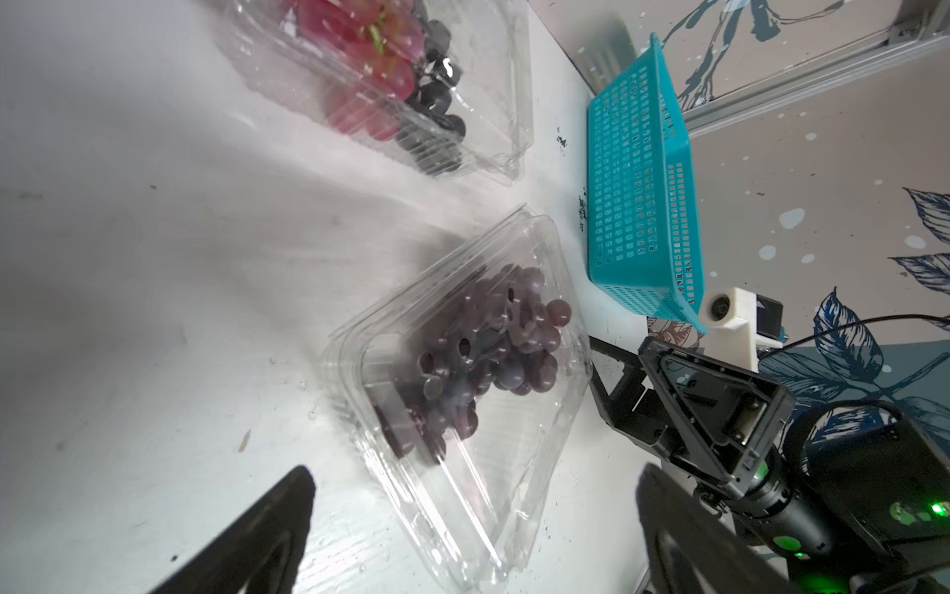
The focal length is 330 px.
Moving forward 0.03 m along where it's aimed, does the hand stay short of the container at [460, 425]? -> Yes
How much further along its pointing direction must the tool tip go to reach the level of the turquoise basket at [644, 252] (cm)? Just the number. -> 30.0
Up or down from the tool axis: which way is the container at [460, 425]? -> down
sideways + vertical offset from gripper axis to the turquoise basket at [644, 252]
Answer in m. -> right 0.199 and down 0.050
